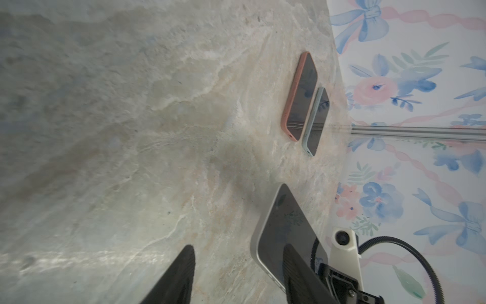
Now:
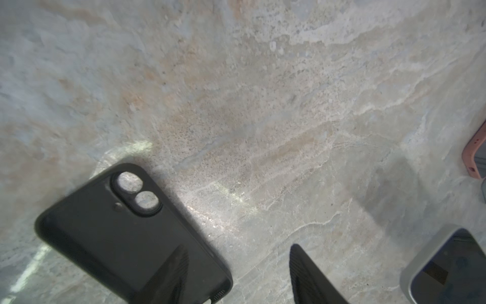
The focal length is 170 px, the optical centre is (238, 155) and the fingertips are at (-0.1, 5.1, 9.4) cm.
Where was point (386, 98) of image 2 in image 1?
[189, 87]
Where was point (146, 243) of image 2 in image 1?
out of view
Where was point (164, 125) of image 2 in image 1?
out of view
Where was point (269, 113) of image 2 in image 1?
out of view
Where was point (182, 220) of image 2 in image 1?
out of view
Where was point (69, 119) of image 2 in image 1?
out of view
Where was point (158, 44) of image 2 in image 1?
out of view
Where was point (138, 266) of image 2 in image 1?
out of view
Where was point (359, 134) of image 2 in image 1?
[171, 129]
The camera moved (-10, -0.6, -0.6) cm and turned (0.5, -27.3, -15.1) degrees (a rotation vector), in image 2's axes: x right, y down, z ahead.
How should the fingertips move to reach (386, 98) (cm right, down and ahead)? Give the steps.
Match in image 1: (189, 87)
Lens distortion: small
Without the rotation = (189, 87) rotated by (-0.5, 27.3, 15.1) degrees = (290, 89)
Disparity in x = 290 − 386 = -96 px
Pixels from centre = 290 − 238 = 52 px
Depth = (focal length × move right − pixels from centre × move ahead) ÷ disparity = (170 × (-10) − 52 × (-0.6)) ÷ (-96) = (-1700 − (-31.2)) ÷ (-96) = -1668.8 ÷ (-96) = 17.4 cm
Right of the camera ≈ 15.2 cm
Down from the camera ≈ -5.5 cm
Offset = (right, down, depth) − fingertips = (15.2, -5.5, 17.4) − (-0.1, 5.1, 9.4) = (15.3, -10.6, 8.0) cm
Between the fingers? no
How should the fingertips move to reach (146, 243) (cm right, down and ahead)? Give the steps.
Match in image 1: out of view, so can't triangulate
Estimated depth ≈ 13.6 cm
Right of the camera ≈ -7.3 cm
Down from the camera ≈ 6.6 cm
Offset = (right, down, depth) − fingertips = (-7.3, 6.6, 13.6) − (-0.1, 5.1, 9.4) = (-7.2, 1.5, 4.2) cm
Between the fingers? no
